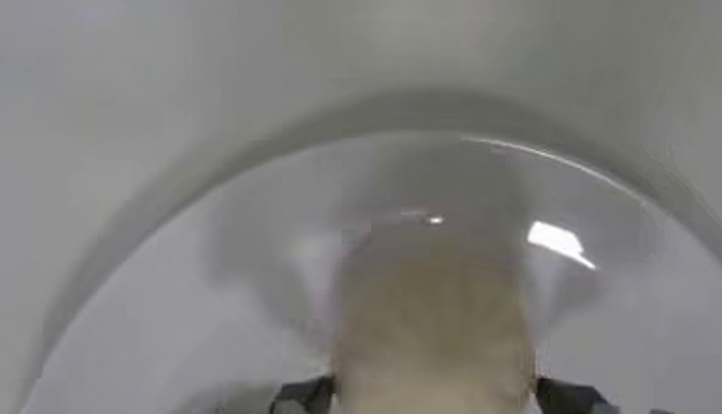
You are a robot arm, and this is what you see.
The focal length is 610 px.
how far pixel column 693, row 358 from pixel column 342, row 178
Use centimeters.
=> 16.3 centimeters
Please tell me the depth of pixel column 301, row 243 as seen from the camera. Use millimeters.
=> 239 millimeters
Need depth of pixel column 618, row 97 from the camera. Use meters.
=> 0.260 meters
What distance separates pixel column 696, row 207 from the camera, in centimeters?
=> 25.9 centimeters
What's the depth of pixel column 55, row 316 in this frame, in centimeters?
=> 24.8 centimeters
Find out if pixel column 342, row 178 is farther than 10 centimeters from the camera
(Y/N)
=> Y
